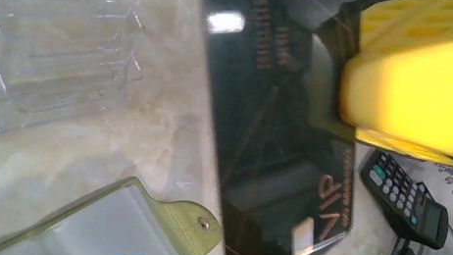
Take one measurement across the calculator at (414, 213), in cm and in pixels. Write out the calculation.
Real size: about 15.4 cm
Edge pixels: (366, 158), (443, 246)
Size in the image = sqrt((443 - 366)^2 + (246 - 158)^2) = 117 px
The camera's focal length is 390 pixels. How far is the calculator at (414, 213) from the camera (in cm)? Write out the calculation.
Depth = focal length * real size / size in the image = 390 * 15.4 / 117 = 51.3 cm
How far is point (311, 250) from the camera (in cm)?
10.4
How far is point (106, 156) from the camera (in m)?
0.271
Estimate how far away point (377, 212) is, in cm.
52.3
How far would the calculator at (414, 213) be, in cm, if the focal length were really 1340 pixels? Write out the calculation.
Depth = focal length * real size / size in the image = 1340 * 15.4 / 117 = 176.4 cm
